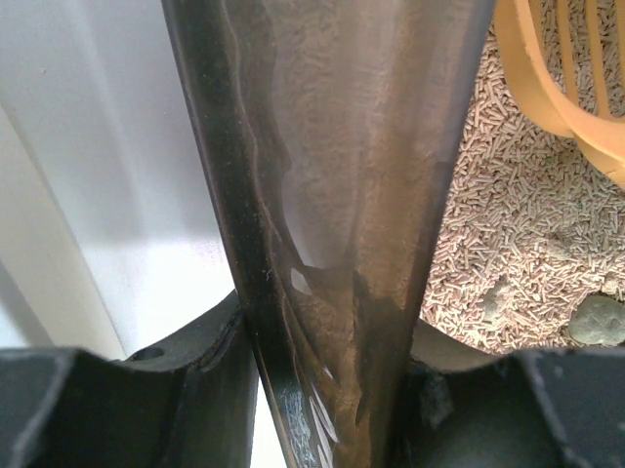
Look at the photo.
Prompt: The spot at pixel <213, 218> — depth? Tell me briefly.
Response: It's roughly 0.154 m from the lens.

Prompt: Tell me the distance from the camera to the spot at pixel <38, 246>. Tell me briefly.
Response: It's about 0.132 m away.

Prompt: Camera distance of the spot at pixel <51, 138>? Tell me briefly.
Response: The camera is 0.128 m from the spot at pixel <51, 138>.

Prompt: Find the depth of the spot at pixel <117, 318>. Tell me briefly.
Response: That's 0.161 m.

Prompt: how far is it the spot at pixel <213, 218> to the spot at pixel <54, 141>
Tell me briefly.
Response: Approximately 0.060 m.

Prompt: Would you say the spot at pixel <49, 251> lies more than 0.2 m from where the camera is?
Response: no

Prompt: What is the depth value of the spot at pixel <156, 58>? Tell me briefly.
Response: Maybe 0.126 m.

